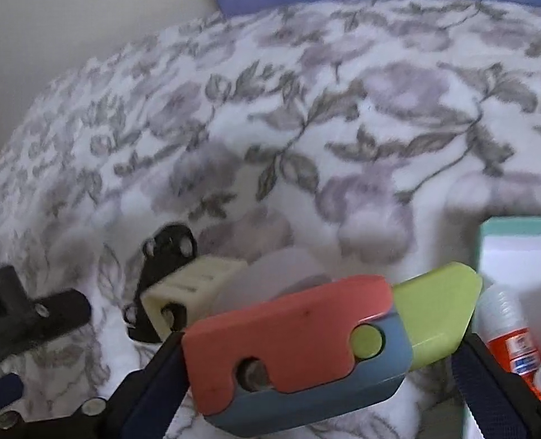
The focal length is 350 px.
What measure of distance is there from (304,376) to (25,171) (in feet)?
1.666

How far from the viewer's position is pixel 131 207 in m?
0.254

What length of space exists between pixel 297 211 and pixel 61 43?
666mm

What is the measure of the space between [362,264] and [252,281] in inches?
2.48

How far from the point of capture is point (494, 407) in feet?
0.220

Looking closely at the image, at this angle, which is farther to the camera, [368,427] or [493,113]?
[493,113]

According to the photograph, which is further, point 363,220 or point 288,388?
point 363,220

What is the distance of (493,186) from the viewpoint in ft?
0.537

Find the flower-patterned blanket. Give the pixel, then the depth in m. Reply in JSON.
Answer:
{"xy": [371, 134], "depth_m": 0.212}

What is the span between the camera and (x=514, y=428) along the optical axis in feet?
0.181

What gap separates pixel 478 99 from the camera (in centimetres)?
19.3

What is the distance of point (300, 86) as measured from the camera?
25.9 centimetres

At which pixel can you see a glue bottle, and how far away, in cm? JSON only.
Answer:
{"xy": [506, 328], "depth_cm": 11.4}

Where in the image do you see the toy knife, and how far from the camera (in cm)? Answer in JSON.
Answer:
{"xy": [309, 351], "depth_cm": 9.1}

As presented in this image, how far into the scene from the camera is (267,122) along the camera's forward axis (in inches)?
9.26

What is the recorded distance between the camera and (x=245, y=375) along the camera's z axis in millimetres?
96

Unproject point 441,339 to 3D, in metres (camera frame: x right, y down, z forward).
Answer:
(0.051, 0.036, 0.091)

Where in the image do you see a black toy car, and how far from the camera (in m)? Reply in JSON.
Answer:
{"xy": [165, 255], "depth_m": 0.197}

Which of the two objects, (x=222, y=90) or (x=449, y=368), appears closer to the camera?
(x=449, y=368)

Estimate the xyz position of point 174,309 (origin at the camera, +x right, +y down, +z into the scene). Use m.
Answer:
(-0.046, 0.041, 0.156)

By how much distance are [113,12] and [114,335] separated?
1.708 ft
